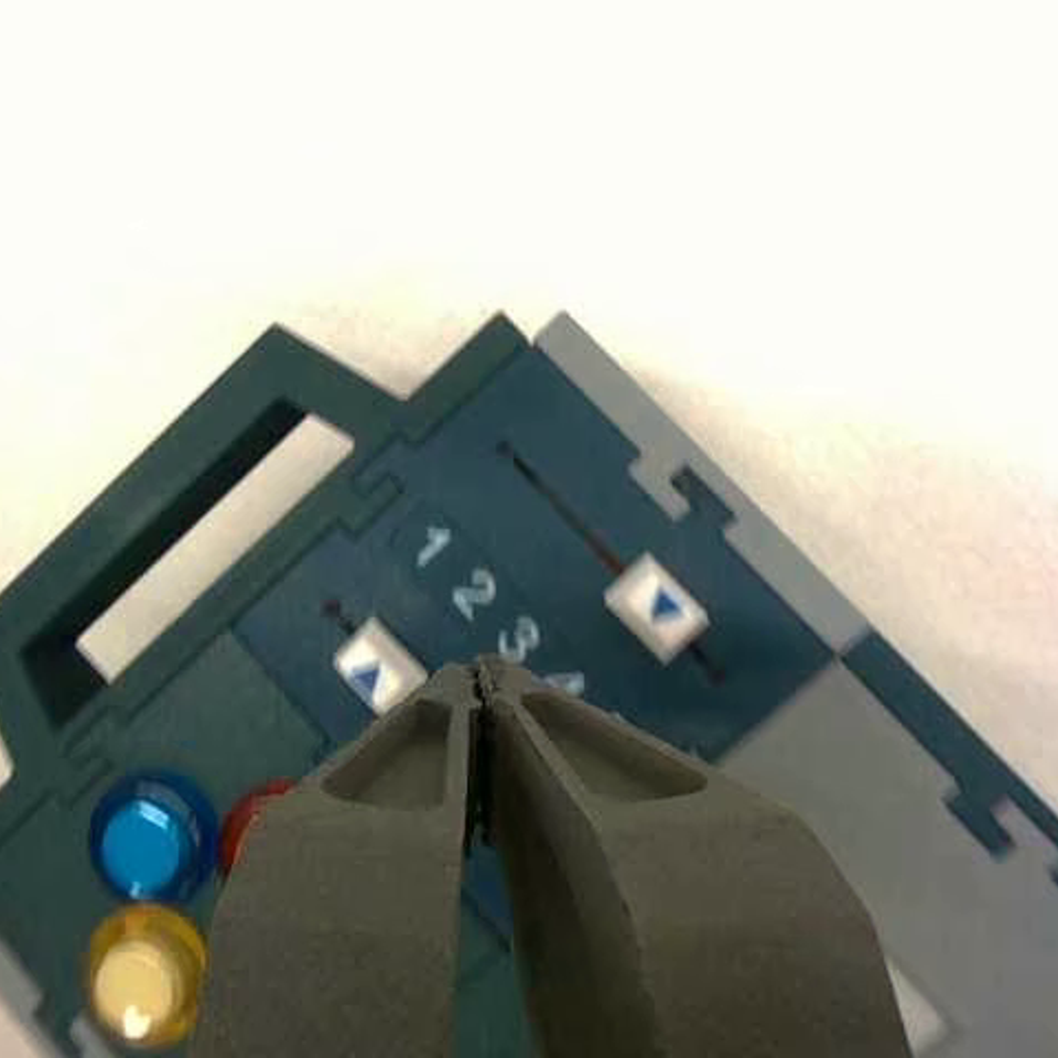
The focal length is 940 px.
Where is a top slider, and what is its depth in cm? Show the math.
Pixel: (655, 607)
Endpoints: (623, 576), (690, 643)
Span in the image = √((690 - 623)² + (643 - 576)²) = 95 px
True span ≈ 2.1 cm
Depth = focal length · true span / span in the image = 940 · 2.1 / 95 = 20.8 cm
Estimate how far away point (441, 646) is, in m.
0.226
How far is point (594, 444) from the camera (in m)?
0.223
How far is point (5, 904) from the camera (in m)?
0.238
